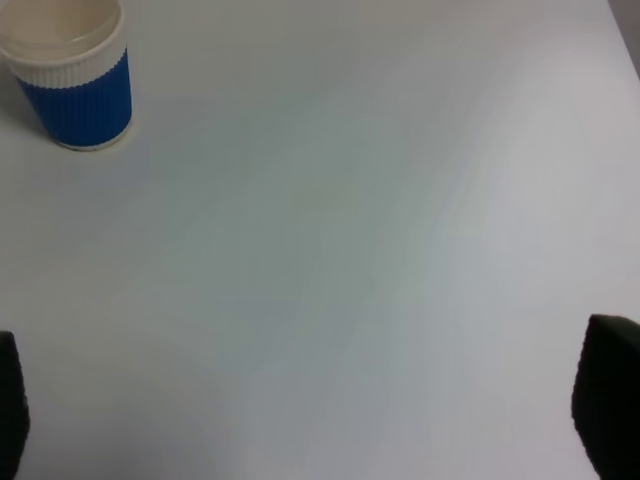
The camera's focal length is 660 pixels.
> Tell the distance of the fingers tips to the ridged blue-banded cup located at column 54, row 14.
13.4 inches
